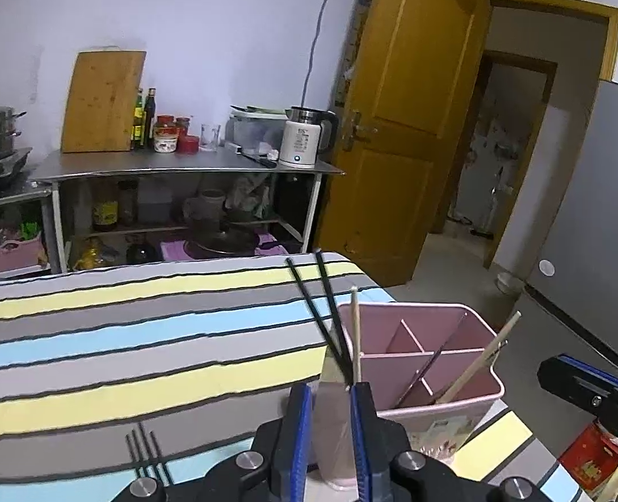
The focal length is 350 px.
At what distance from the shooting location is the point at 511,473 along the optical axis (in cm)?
27.4

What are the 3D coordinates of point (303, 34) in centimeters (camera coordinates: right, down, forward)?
(-4.4, -108.4, 149.8)

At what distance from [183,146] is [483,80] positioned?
9.643 ft

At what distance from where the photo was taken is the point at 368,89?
4.656 feet

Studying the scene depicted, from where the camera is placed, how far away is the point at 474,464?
28.8 cm

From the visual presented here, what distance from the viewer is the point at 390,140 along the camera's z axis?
1609 millimetres

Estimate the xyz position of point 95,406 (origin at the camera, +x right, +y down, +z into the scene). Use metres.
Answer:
(-0.222, 0.147, 0.280)

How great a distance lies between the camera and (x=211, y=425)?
0.296 metres

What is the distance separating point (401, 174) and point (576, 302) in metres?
1.123

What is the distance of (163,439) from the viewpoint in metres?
0.268

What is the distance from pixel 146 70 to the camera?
123.8 cm

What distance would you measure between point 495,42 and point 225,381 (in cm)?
351.7

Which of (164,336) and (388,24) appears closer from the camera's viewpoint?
(164,336)

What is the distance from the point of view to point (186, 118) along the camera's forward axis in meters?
1.427

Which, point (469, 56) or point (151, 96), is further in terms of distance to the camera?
point (469, 56)

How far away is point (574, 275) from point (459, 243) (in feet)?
8.507

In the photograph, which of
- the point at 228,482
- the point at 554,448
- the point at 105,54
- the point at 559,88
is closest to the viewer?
the point at 228,482

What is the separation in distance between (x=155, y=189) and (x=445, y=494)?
1.529 metres

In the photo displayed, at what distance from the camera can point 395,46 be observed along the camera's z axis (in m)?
1.363

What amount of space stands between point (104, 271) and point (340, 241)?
1.341 metres

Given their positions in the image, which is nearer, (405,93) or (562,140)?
(405,93)

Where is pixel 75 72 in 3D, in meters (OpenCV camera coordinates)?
(-0.962, -0.777, 1.063)

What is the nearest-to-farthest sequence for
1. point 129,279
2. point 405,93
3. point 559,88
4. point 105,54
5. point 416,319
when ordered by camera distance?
1. point 416,319
2. point 129,279
3. point 105,54
4. point 405,93
5. point 559,88
